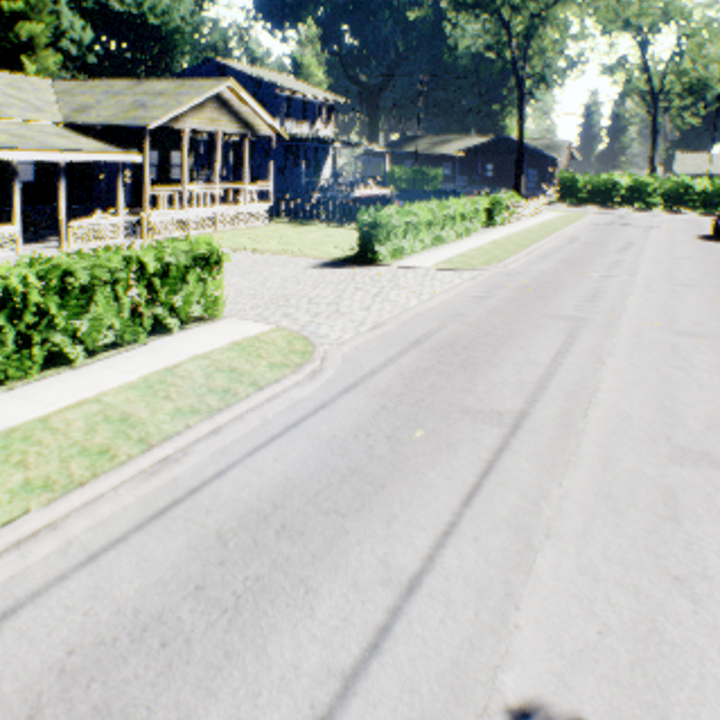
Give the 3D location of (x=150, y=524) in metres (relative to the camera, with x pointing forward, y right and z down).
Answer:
(7.27, -2.12, 1.61)

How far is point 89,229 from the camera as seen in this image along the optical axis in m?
28.1

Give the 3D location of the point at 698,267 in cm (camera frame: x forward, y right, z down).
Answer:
(2878, 1312, -376)

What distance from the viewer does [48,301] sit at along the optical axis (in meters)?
11.0

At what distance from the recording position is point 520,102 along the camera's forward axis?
51622mm

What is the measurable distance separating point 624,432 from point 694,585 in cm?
389

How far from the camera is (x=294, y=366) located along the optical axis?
40.6ft

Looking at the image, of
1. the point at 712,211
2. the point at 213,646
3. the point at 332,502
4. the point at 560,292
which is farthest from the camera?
the point at 712,211

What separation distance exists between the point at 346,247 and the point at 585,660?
81.1ft

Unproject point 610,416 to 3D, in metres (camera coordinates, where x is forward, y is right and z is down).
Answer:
(11.25, 3.74, 0.79)

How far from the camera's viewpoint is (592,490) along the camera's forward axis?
871cm

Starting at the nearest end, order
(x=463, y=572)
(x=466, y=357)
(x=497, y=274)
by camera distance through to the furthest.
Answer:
(x=463, y=572), (x=466, y=357), (x=497, y=274)

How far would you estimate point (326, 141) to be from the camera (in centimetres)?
4909

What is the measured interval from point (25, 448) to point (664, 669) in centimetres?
694

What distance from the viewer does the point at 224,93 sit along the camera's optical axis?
31.3m

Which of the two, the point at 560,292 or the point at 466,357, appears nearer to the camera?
the point at 466,357

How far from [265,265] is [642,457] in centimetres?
1608

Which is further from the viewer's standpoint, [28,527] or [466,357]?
[466,357]

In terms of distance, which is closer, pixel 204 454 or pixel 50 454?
pixel 50 454

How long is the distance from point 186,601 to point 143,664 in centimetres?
79

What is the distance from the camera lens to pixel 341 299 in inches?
730

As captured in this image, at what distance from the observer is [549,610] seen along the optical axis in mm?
6407

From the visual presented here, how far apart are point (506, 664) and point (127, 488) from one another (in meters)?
4.39
